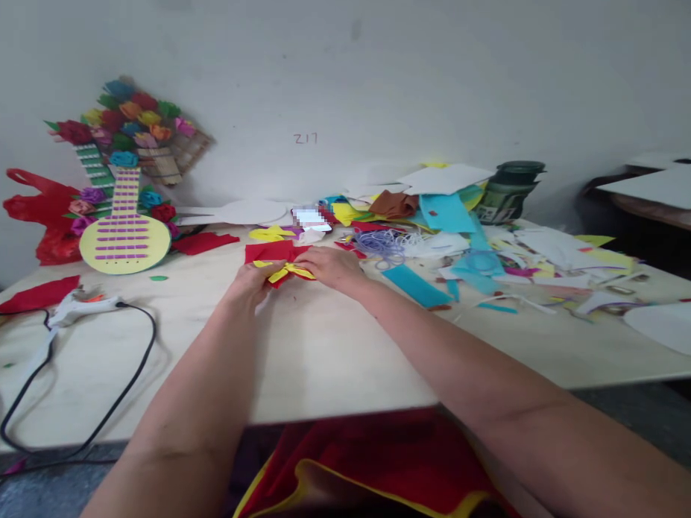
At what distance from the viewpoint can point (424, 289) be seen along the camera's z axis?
0.424 meters

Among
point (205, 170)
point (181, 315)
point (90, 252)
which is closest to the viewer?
point (181, 315)

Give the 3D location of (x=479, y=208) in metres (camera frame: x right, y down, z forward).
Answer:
(0.303, -0.156, 0.636)

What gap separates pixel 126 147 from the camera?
0.485 m

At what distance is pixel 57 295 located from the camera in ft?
1.149

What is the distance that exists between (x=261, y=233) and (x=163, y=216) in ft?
0.835

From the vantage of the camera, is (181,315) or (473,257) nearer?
(181,315)

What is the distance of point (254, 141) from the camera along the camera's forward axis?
595 millimetres

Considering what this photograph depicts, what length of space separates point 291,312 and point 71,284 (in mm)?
504

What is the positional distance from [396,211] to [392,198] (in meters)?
0.073

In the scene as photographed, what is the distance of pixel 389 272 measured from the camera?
466 millimetres

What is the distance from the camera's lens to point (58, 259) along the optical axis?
0.439 m

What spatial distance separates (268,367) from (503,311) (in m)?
0.335

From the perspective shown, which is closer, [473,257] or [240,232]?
[473,257]

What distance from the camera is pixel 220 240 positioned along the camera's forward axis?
565 mm

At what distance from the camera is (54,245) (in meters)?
0.443

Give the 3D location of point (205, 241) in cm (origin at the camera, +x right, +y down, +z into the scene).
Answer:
(-36.7, -6.2, 55.5)

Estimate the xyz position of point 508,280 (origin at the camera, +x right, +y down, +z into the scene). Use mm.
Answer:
(255, 47, 448)

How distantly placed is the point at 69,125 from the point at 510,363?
907mm

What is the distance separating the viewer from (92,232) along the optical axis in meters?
0.408

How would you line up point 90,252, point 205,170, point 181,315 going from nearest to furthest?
point 181,315 → point 90,252 → point 205,170

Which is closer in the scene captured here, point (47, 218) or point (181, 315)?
point (181, 315)

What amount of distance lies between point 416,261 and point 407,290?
102 millimetres
